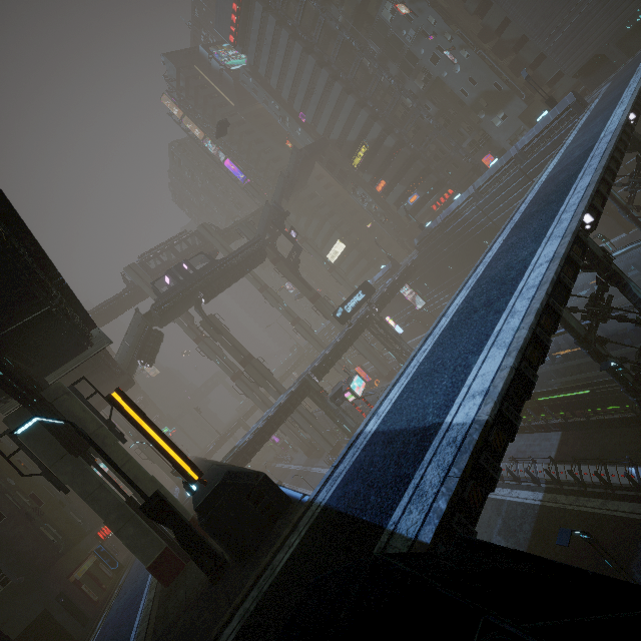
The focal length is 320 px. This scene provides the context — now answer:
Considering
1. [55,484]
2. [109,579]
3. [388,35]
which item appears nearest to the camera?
[55,484]

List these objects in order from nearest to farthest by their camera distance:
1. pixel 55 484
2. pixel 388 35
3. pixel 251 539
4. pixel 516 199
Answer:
pixel 251 539
pixel 55 484
pixel 516 199
pixel 388 35

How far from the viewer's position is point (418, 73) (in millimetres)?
45938

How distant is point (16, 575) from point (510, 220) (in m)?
33.7

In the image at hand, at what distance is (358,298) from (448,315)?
96.8 ft

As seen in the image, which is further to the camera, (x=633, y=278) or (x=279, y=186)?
(x=279, y=186)

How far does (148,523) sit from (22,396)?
6800 millimetres

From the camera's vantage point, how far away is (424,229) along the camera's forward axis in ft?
156

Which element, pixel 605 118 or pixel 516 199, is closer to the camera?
pixel 605 118

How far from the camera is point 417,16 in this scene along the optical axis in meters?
42.0

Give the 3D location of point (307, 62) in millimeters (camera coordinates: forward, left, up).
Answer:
(51844, 2025, 41718)

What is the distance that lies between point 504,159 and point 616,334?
1041 inches

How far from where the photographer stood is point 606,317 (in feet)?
43.0

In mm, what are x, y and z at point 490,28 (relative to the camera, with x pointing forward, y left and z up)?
(39625, -20989, 36096)

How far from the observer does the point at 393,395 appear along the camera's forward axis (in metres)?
9.84

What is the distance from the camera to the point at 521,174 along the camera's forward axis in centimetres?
3484

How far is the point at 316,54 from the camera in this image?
51.7m

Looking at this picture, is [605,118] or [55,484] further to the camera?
[605,118]

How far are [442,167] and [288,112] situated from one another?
32.5 meters

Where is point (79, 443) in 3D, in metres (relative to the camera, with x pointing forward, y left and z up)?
(12.64, 9.50, -4.84)

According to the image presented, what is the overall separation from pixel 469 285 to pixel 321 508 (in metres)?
9.85

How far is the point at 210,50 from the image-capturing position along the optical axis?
2803 inches

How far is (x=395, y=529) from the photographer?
5094 millimetres
